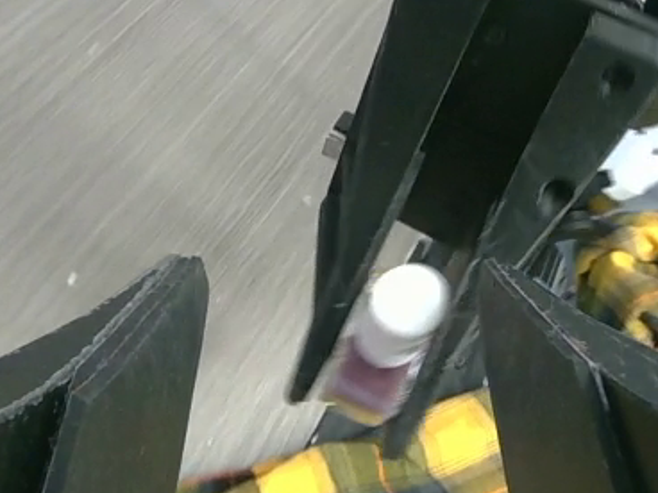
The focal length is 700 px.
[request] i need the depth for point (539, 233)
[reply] 18 cm
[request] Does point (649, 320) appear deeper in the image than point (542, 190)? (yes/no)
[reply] yes
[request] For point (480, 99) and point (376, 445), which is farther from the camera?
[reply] point (376, 445)
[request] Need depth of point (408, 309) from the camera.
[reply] 15 cm
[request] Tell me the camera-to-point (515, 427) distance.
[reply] 12 cm
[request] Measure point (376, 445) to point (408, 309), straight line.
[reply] 35 cm
